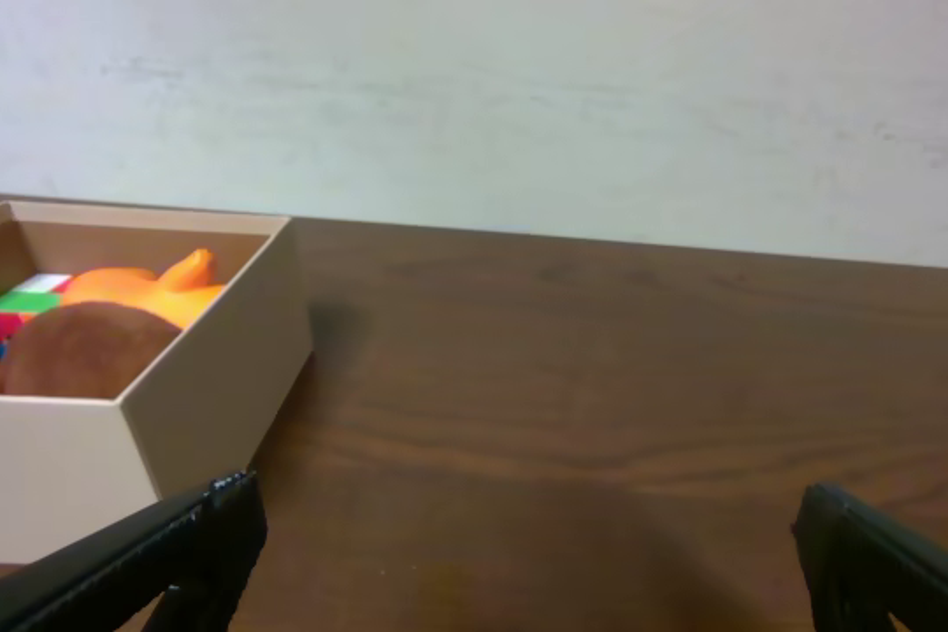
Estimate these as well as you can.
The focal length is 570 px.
[request] Measured only along the gripper's pointing direction, how far away from the fingertips is the plush toy @ (83, 348)?
[reply] approximately 6.3 inches
[request] Operator check: the plush toy @ (83, 348) left or right of TCP?
[reply] left
[request] Would lining up on the yellow toy @ (176, 295) mean heading right? (yes/no)
[reply] no
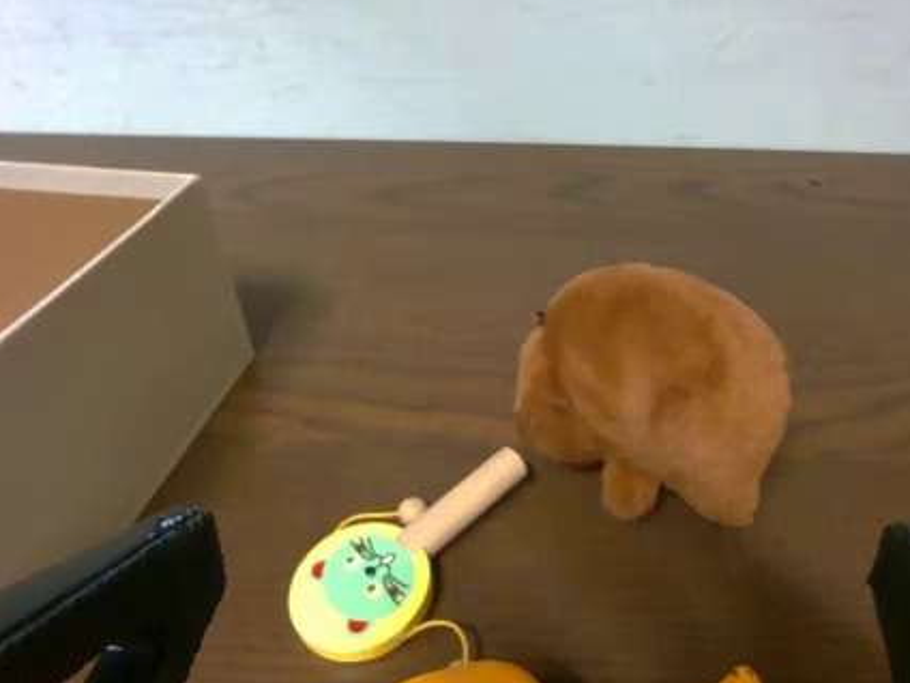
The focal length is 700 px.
[request] Measured only along the gripper's pointing direction, how far away from the fingertips is the plush @ (655, 381)?
[reply] approximately 5.6 inches
[request] Operator check: the square white cardboard box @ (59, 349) left or right of TCP?
[reply] left
[request] Would lining up on the plush @ (655, 381) mean heading right? (yes/no)
[reply] yes
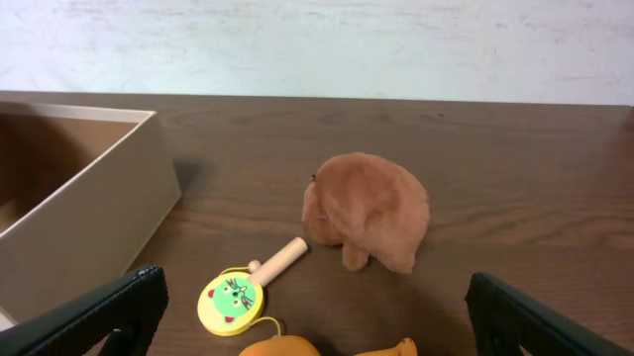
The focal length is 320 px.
[request] Measured only along the gripper's pointing direction, how far away from the fingertips is the square white cardboard box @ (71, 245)?
[reply] approximately 4.2 inches
[request] Operator check: the square white cardboard box left or right of TCP?
[reply] left
[request] Would lining up on the plush @ (367, 207) mean heading right? (yes/no)
[reply] yes
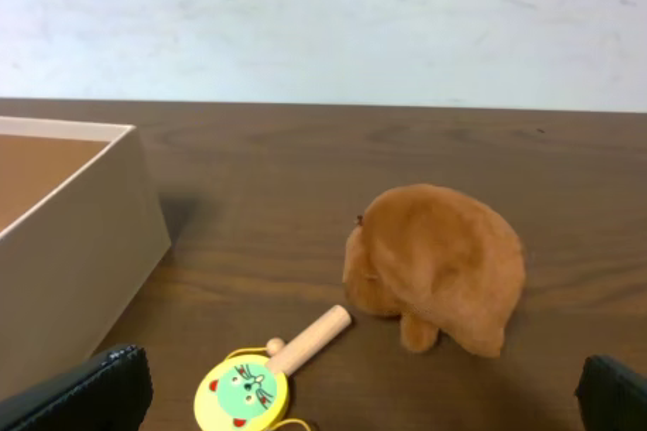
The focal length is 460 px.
[request] Measured only along the gripper's pointing direction, how far away from the fingertips is the square white cardboard box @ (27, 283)?
[reply] approximately 4.8 inches
[request] Operator check: the plush @ (435, 263) left or right of TCP?
[reply] right
[request] Would lining up on the square white cardboard box mean heading right? (yes/no)
[reply] no
